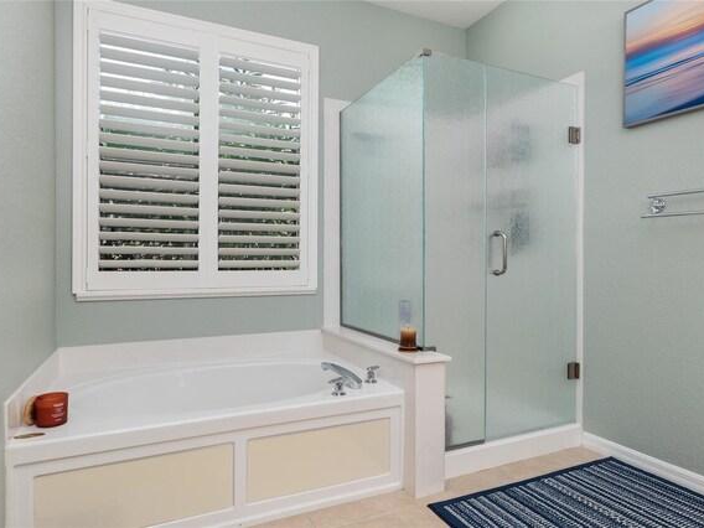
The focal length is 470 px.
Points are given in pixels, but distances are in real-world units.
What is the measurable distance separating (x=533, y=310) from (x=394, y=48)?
6.61 feet

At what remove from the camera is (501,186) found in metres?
2.43

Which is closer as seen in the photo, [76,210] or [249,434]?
[249,434]

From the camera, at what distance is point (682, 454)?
2142mm

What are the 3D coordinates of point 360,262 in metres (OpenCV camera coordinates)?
(0.05, -0.01, 2.83)

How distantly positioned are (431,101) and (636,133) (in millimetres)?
1077

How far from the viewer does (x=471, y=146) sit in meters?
2.33

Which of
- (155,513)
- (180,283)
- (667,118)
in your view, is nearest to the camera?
(155,513)

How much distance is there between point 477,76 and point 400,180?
2.12 feet

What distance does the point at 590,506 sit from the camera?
1.95 m

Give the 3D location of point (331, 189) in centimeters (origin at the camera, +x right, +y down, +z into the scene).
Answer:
(-13, -48, 304)

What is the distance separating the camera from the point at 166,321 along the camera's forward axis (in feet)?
8.68

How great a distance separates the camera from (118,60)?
2506 mm

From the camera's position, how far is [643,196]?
231cm

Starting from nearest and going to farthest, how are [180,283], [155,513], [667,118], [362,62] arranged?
[155,513]
[667,118]
[180,283]
[362,62]

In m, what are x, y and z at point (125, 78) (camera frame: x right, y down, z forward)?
(-1.20, -0.98, 2.51)

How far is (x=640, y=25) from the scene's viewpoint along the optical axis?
228 cm

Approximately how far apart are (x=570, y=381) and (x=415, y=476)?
3.88ft

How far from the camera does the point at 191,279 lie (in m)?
2.67

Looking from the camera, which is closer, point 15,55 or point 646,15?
point 15,55

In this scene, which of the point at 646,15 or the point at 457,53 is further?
the point at 457,53

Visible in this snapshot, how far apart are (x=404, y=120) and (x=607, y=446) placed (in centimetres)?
203

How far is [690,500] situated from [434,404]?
116cm
